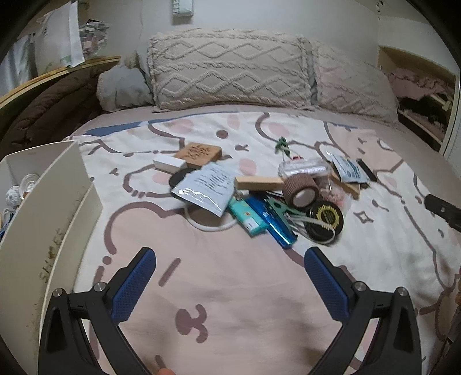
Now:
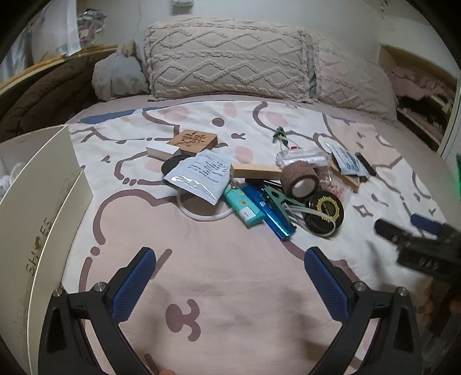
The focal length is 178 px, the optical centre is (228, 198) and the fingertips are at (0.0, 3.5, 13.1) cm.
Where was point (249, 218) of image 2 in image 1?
[253, 228]
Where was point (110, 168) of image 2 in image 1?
[118, 180]
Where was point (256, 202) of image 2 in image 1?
[259, 212]
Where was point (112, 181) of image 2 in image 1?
[121, 194]
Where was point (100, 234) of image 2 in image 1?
[111, 244]
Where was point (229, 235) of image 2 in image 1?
[235, 245]
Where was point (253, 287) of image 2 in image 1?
[258, 292]
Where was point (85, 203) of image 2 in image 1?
[95, 215]
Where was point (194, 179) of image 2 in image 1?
[200, 192]
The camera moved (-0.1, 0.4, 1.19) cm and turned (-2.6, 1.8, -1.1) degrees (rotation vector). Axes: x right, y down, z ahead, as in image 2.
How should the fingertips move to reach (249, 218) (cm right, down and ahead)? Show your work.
Same point in image 1: (253, 228)
Lens distortion: small
Corrected for the turn = (253, 228) rotated by (2.6, -1.8, 1.1) degrees = (247, 220)
Parallax in x = 247 - 249 = -2 px, too small to triangulate
Depth ≈ 17.7 cm
Right of the camera = (x - centre x) × depth / focal length = (249 - 228) × 17.7 / 178 = 2.1 cm
Down from the camera = (y - centre y) × depth / focal length = (218 - 198) × 17.7 / 178 = 2.0 cm
From the fingertips = (right, down, depth) - fingertips = (2.1, 2.0, 17.7) - (0.0, 3.5, 13.1) = (2.1, -1.5, 4.6) cm
Is that point where the fingertips would close? no
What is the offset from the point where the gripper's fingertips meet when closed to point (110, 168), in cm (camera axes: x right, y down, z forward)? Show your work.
Same point in image 1: (118, 180)
Lens distortion: too large to triangulate
Depth ≈ 24.7 cm
Right of the camera ≈ -19.8 cm
Down from the camera ≈ -5.1 cm
From the fingertips = (right, down, depth) - fingertips = (-19.8, -5.1, 24.7) - (0.0, 3.5, 13.1) = (-19.8, -8.6, 11.6) cm
Is that point where the fingertips would close? no
